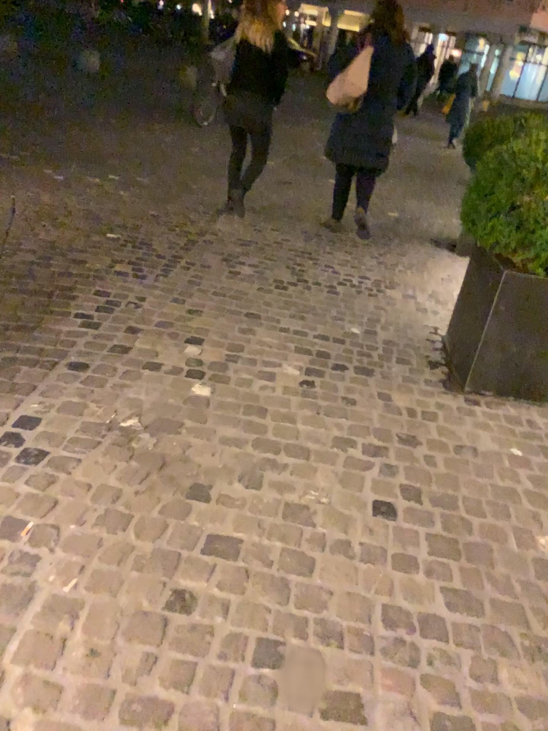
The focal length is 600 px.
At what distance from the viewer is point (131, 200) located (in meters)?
4.94

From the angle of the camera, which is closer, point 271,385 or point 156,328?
point 271,385

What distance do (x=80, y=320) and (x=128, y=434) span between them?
38.9 inches

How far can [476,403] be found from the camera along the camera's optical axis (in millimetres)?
2693

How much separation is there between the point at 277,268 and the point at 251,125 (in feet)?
4.69

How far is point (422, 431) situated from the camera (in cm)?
241

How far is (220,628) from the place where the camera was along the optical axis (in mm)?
1443

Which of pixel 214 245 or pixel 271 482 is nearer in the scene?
pixel 271 482

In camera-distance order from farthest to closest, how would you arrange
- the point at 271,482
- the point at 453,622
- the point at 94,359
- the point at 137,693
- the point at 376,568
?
the point at 94,359 > the point at 271,482 > the point at 376,568 > the point at 453,622 > the point at 137,693

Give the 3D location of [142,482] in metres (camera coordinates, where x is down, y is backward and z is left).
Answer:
(0.39, -1.89, 0.41)

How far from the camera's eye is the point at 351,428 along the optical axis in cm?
236

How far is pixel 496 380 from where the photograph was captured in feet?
8.92

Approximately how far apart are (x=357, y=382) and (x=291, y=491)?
2.88 feet

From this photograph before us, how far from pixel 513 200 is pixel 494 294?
40 centimetres

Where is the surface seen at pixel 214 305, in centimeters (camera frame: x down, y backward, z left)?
(-29, -330, 32)

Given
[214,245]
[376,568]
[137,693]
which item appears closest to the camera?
[137,693]

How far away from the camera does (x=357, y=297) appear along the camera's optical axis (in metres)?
3.73

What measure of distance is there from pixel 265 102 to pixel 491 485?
3.63 metres

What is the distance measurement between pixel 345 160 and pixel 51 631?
408cm

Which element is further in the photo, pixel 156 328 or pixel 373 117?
pixel 373 117

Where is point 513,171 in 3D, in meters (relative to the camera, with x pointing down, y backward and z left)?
(-0.78, -2.52, -1.01)

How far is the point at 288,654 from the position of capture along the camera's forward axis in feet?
4.63

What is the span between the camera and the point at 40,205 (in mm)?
4457
